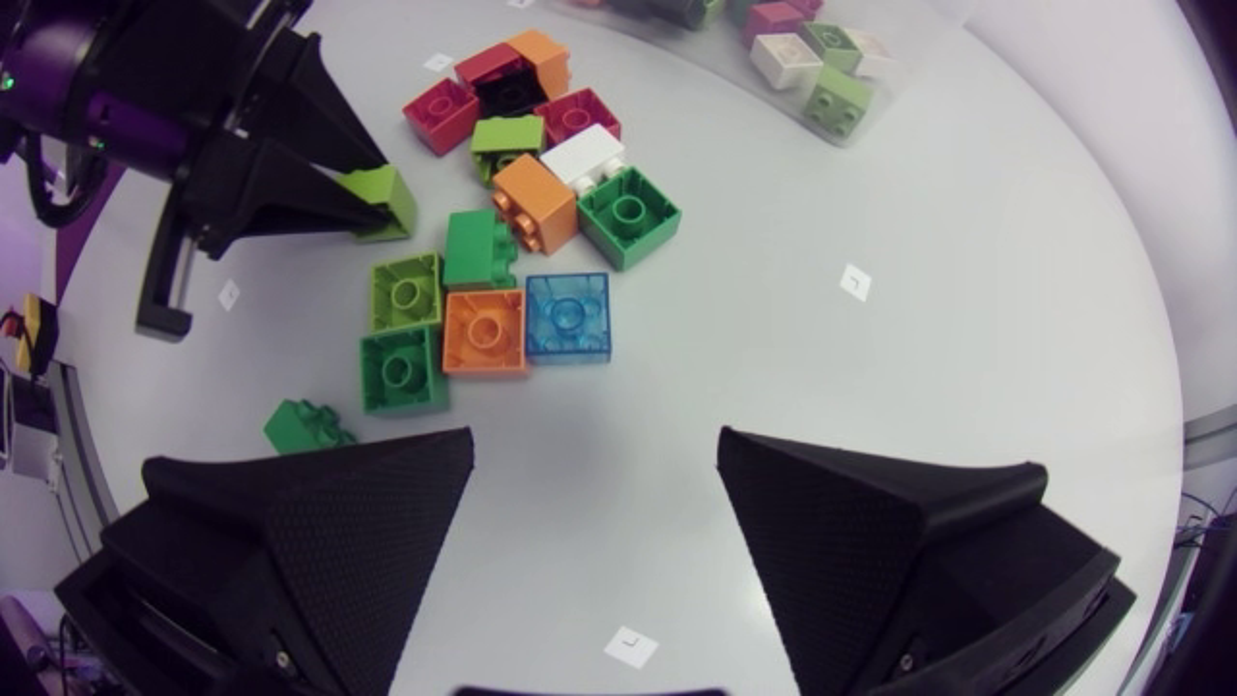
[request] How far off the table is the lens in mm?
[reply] About 177 millimeters
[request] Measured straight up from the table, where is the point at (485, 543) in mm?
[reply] About 0 millimeters
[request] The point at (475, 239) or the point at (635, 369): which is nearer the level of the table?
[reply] The point at (635, 369)
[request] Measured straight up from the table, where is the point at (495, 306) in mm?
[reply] About 16 millimeters
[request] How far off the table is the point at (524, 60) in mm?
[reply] About 28 millimeters
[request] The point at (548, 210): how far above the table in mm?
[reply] About 31 millimeters
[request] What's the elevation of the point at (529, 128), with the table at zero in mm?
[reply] About 32 millimeters
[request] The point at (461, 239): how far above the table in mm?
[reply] About 31 millimeters
